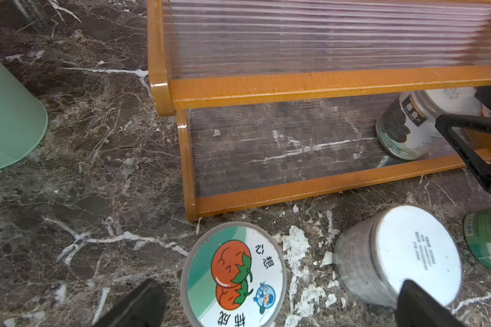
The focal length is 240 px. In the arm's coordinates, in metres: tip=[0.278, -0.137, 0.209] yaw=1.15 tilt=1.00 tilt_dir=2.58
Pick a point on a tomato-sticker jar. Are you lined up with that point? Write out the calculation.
Tomato-sticker jar: at (234, 274)
Going straight down, the gripper lands at: (249, 297)
Offset right in the image: about -0.013 m
Offset up in the image: about 0.015 m
Image right, in the arm's axes = (cos(yaw), sin(yaw)) = (cos(1.15), sin(1.15)) = (0.408, 0.913)
Image up, in the arm's axes = (-sin(yaw), cos(yaw)) = (-0.913, 0.408)
Move = offset right * image right + offset up * image up = -0.013 * (0.408, 0.913) + 0.015 * (-0.913, 0.408) = (-0.019, -0.006) m
New position = tip + move = (0.278, -0.137) + (-0.019, -0.006) = (0.259, -0.143) m
Distance to move = sqrt((-0.019)^2 + (-0.006)^2) = 0.01992 m
Lined up (within 0.02 m)? 0.01992 < 0.02, so yes
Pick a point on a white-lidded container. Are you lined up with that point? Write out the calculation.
White-lidded container: at (398, 247)
Going straight down, the gripper lands at: (249, 297)
Offset right in the image: about 0.129 m
Offset up in the image: about 0.036 m
Image right, in the arm's axes = (cos(yaw), sin(yaw)) = (cos(1.15), sin(1.15)) = (0.408, 0.913)
Image up, in the arm's axes = (-sin(yaw), cos(yaw)) = (-0.913, 0.408)
Move = offset right * image right + offset up * image up = 0.129 * (0.408, 0.913) + 0.036 * (-0.913, 0.408) = (0.020, 0.132) m
New position = tip + move = (0.278, -0.137) + (0.020, 0.132) = (0.298, -0.005) m
Distance to move = sqrt(0.020^2 + 0.132^2) = 0.134 m
Lined up (within 0.02 m)? 0.134 >= 0.02, so no
